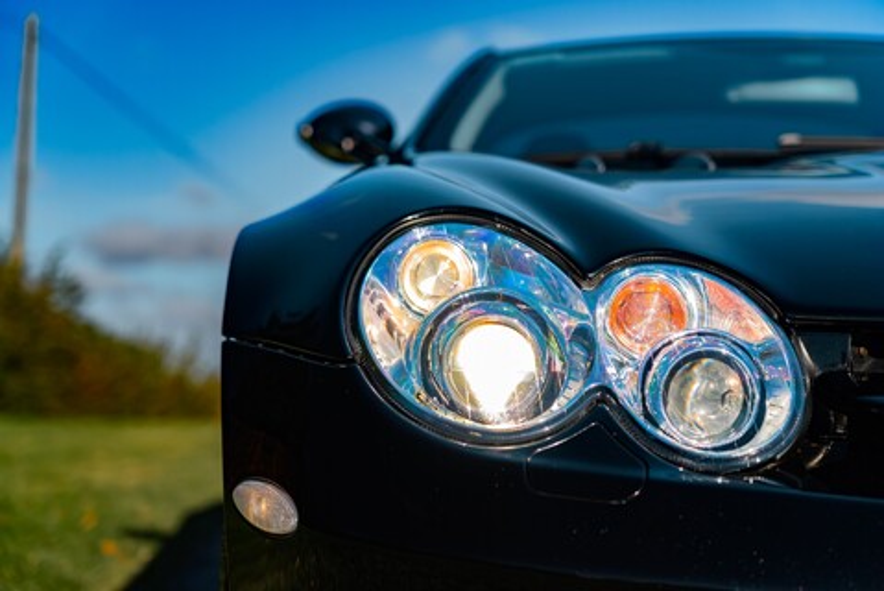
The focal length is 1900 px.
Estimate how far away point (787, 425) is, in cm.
186.4
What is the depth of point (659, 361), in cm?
189.3
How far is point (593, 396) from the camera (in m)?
1.872
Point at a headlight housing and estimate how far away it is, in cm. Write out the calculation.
Pixel: (574, 348)
Endpoints: (357, 303), (803, 396)
Span in pixels = sqrt((803 - 357)**2 + (396 - 303)**2) = 456 px
Actual span ~ 45.7 cm
Distance = focal length * actual span / span in pixels = 1900 * 45.7 / 456 = 190.4 cm
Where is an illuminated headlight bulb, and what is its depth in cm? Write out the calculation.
Pixel: (493, 370)
Endpoints: (477, 320), (508, 418)
Span in pixels = sqrt((508 - 477)**2 + (418 - 320)**2) = 103 px
Actual span ~ 10.2 cm
Distance = focal length * actual span / span in pixels = 1900 * 10.2 / 103 = 188.2 cm
